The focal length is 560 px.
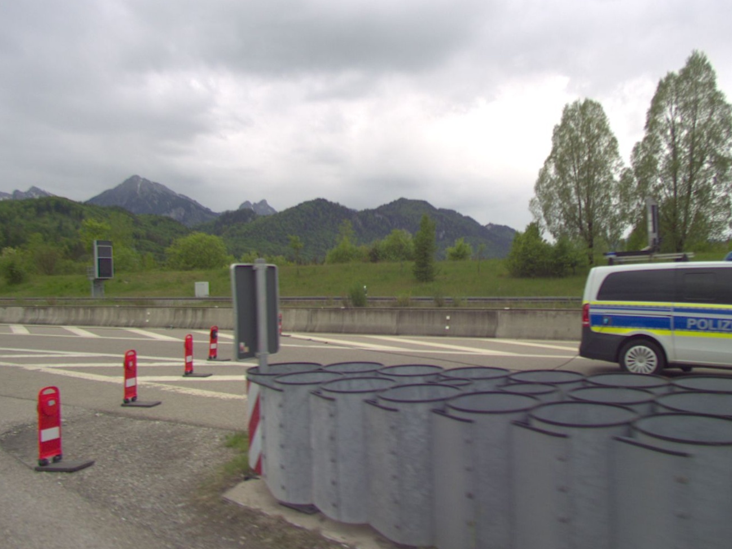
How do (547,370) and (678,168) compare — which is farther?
(678,168)

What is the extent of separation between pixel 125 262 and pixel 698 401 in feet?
236

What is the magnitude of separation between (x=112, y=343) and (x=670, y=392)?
51.8ft

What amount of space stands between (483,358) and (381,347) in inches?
140

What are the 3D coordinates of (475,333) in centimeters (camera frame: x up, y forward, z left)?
(-178, 1726, -343)

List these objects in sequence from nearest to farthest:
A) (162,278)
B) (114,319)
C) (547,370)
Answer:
1. (547,370)
2. (114,319)
3. (162,278)

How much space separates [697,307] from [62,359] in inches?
519

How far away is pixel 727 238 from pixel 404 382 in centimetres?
3594

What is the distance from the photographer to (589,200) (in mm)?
44511

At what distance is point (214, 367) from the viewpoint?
11.4 m

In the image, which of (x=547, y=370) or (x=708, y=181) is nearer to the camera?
(x=547, y=370)

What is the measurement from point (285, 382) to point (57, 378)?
14.0ft

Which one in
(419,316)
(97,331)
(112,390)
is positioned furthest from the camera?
(97,331)

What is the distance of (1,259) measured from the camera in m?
69.7

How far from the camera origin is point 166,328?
79.2 ft

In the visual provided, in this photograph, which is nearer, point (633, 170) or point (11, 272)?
point (633, 170)

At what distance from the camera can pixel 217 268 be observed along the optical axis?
6324 centimetres

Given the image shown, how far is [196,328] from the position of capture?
23.3 m

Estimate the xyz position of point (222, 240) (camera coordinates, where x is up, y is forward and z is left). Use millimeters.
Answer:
(4280, 74928, 18383)

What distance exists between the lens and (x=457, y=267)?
5116cm

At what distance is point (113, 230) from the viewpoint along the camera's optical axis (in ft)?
249

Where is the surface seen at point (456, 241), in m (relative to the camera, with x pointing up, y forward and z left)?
(3.39, 60.08, -9.81)

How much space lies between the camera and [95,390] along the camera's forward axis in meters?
8.92
